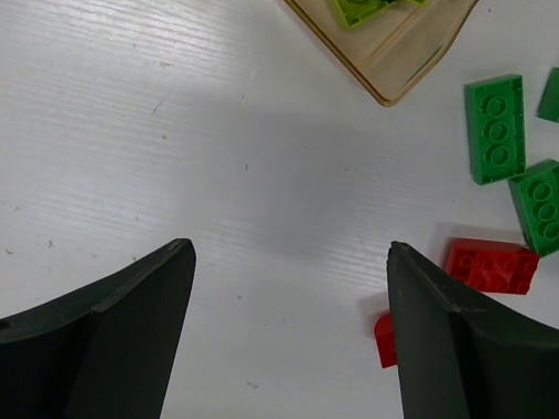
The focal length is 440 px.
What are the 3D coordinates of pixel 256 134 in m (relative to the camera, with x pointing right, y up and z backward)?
(-0.013, 0.045, -0.263)

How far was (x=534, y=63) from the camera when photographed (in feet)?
0.847

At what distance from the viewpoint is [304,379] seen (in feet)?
1.093

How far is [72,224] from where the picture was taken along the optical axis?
27.6 centimetres

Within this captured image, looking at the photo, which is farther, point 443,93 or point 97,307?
point 443,93

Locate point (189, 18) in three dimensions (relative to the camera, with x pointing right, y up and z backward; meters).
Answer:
(-0.049, 0.105, -0.238)

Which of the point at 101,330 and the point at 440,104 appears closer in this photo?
the point at 101,330

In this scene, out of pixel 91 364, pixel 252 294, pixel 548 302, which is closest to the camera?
pixel 91 364

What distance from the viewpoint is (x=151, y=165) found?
0.266m

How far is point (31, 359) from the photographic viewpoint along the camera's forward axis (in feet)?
0.222

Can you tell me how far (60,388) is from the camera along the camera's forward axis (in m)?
0.075

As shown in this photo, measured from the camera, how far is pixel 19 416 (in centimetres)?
6.8

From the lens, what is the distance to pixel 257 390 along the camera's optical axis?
0.333 meters

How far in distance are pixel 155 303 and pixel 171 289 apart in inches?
0.47

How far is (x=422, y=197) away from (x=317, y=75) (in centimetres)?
10.6

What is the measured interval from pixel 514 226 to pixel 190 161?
0.225 metres

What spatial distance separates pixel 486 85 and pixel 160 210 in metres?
0.212

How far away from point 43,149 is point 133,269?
18.1 centimetres

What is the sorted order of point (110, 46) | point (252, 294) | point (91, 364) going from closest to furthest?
1. point (91, 364)
2. point (110, 46)
3. point (252, 294)

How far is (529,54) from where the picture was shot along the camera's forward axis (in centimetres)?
25.6

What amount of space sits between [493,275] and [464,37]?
0.157m

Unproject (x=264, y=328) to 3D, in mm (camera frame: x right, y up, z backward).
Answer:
(-10, -85, -313)

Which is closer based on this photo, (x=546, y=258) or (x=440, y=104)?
(x=440, y=104)
